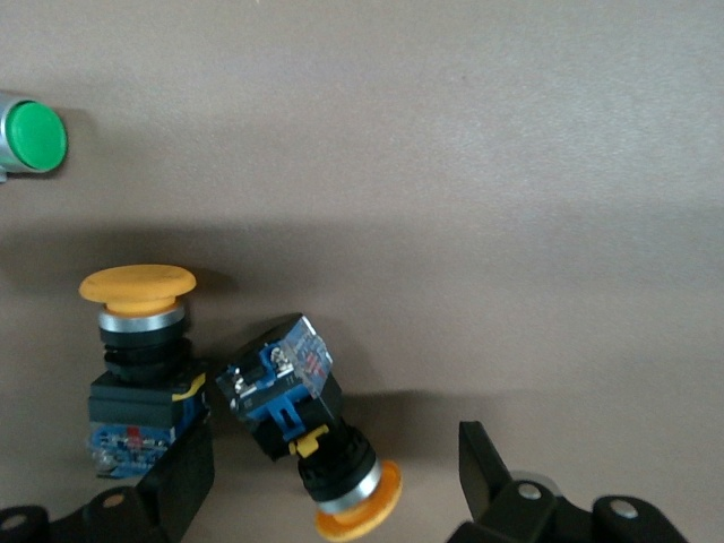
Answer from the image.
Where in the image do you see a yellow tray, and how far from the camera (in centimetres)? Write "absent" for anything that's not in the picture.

absent

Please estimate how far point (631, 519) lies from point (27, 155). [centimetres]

21.2 centimeters.

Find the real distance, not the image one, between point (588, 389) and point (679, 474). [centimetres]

5.3 centimeters.

